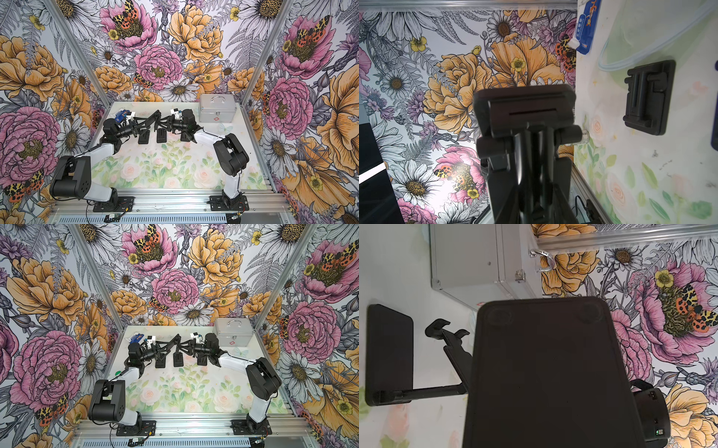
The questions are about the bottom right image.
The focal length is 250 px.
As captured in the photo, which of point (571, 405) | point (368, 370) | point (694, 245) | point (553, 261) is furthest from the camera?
point (694, 245)

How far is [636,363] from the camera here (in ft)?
2.64

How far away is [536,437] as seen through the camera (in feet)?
0.29

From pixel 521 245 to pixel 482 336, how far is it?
14.49 inches

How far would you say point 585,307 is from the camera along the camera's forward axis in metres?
0.12

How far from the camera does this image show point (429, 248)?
0.47 metres

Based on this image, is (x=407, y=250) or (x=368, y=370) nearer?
(x=368, y=370)

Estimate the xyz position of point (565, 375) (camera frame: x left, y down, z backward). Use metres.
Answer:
(-0.012, 0.016, -0.103)

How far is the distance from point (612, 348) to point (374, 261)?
344mm

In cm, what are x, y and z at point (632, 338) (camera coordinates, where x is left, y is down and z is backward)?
(-32.1, 0.8, -81.2)

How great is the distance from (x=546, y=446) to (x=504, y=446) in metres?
0.01

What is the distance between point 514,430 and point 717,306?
92.4 cm

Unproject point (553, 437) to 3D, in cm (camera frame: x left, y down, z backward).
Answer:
(-0.6, 3.5, -8.9)

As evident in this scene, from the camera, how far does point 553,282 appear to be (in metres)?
0.86

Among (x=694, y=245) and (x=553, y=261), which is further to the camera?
(x=694, y=245)

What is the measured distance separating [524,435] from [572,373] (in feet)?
0.10

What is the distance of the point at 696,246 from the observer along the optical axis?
80.4 cm

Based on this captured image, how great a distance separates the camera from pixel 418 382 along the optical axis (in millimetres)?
396

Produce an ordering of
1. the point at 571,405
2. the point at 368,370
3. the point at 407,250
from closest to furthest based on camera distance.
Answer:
the point at 571,405, the point at 368,370, the point at 407,250

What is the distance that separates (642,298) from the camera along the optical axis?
0.82 meters

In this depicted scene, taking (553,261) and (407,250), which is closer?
(407,250)

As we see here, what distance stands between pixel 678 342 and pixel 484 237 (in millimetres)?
675

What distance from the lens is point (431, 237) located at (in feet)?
1.55
